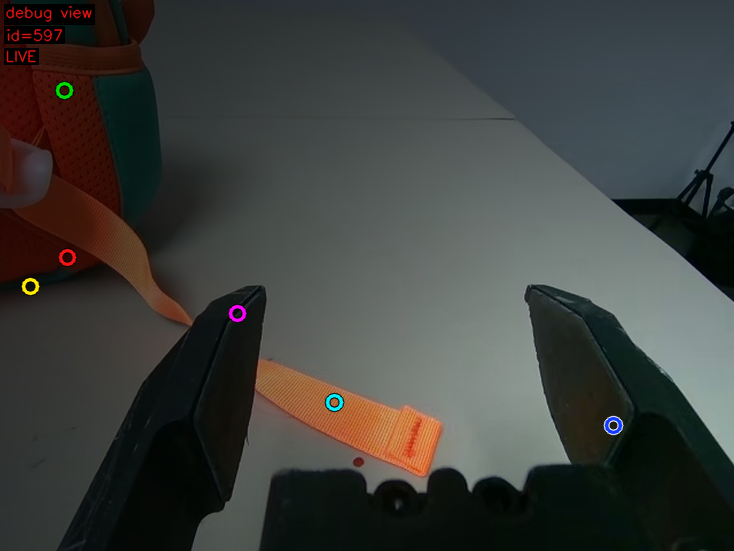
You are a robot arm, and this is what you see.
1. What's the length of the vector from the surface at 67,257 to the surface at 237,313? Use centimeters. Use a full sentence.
The actual distance between the surface at 67,257 and the surface at 237,313 is close to 18.2 centimetres.
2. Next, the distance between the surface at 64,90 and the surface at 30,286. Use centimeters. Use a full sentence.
The straight-line distance between the surface at 64,90 and the surface at 30,286 is 10.3 centimetres.
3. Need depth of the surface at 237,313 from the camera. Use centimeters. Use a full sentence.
The z-distance from the camera to the surface at 237,313 is 10.4 centimetres.
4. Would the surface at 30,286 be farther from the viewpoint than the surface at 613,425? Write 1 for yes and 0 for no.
1
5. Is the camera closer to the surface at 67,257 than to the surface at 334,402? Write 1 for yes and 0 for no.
0
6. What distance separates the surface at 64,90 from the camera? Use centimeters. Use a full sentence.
Relative to the camera, the surface at 64,90 sits at a depth of 20.6 centimetres.
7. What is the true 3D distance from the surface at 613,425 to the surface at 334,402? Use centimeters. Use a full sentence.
The direct distance between the surface at 613,425 and the surface at 334,402 works out to 13.1 centimetres.
